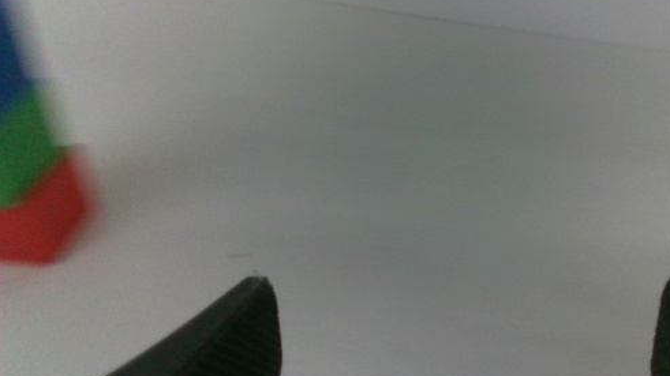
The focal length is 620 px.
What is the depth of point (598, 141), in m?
0.49
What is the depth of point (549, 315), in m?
0.35
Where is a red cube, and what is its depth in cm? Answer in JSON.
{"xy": [40, 222], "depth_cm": 34.1}
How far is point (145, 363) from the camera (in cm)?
8.4
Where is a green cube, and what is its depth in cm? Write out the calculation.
Position in the image: (27, 147)
Opposite edges: (29, 90), (29, 190)
Apparent span = 190 − 90 = 100 px
Real span ≈ 5.3 cm
Depth = focal length × real span ÷ apparent span = 620 × 5.3 ÷ 100 = 32.9 cm
